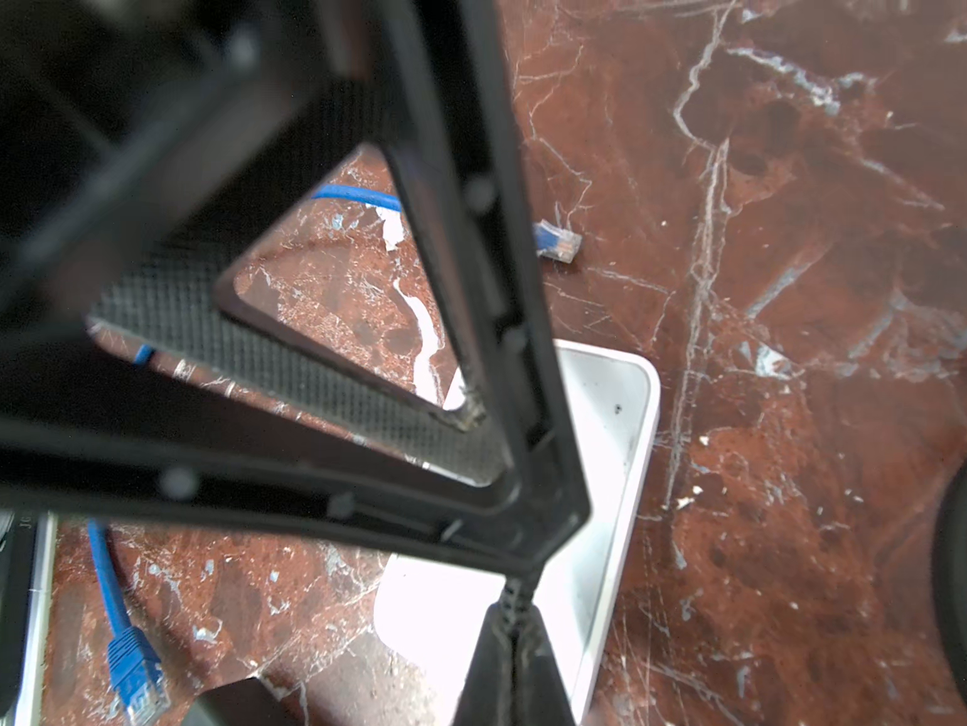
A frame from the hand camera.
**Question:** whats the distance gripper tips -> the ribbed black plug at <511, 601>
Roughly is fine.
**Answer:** 0.01 m, roughly.

